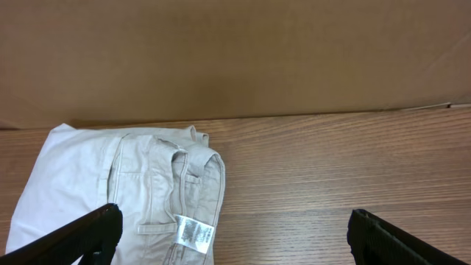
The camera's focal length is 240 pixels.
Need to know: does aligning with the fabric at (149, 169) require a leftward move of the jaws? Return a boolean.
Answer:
true
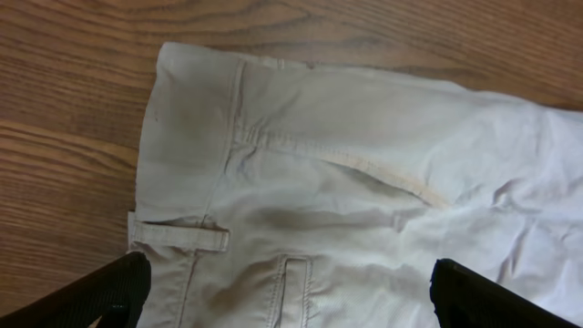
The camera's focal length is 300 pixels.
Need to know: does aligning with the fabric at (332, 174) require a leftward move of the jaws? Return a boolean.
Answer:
false
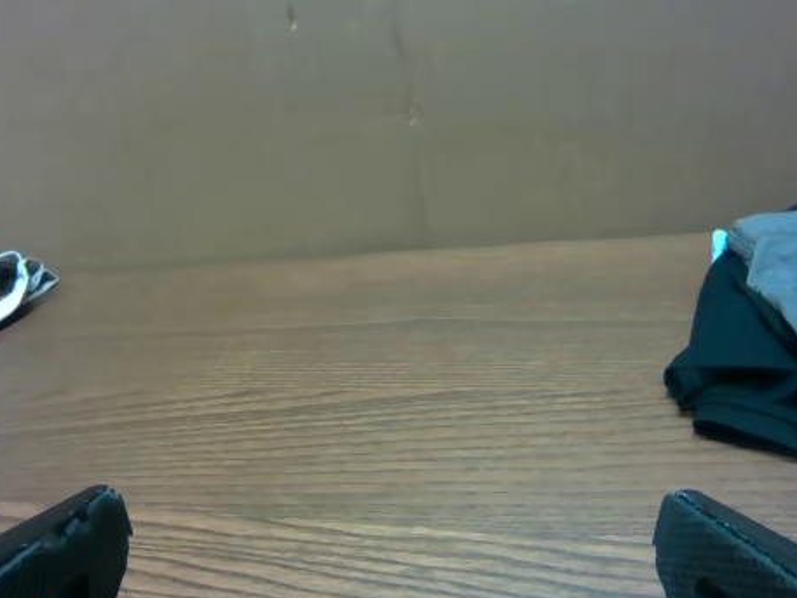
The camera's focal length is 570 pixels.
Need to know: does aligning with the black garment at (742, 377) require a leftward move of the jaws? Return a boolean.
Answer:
false
